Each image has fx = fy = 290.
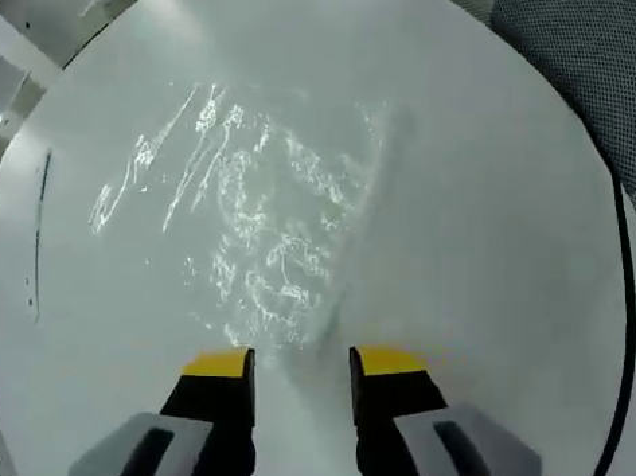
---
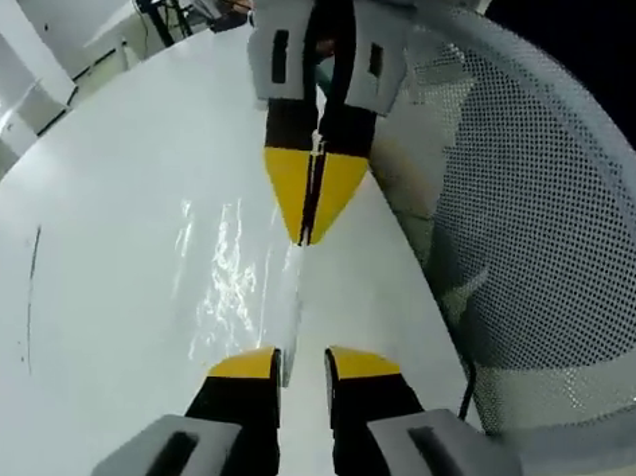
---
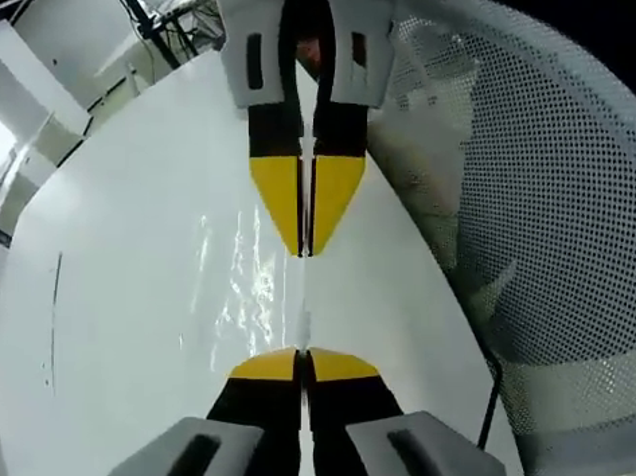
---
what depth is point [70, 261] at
38.6 centimeters

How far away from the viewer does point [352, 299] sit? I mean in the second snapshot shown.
23.5 centimeters

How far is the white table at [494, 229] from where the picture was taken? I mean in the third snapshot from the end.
13.8 centimeters

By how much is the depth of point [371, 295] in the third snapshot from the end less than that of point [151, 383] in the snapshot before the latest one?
7.7 centimeters

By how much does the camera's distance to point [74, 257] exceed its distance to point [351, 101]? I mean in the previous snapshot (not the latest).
18.8 centimeters

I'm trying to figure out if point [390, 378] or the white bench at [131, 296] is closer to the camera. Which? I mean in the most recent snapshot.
point [390, 378]

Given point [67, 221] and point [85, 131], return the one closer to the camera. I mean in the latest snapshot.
point [67, 221]

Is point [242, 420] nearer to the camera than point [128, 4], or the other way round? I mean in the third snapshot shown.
point [242, 420]

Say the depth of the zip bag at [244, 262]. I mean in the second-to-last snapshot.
26.6 centimeters

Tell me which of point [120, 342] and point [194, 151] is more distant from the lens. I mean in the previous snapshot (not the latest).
point [194, 151]

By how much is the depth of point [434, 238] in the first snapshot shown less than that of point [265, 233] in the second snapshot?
12.9 centimeters

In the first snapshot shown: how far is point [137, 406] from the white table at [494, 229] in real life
27.6 centimeters

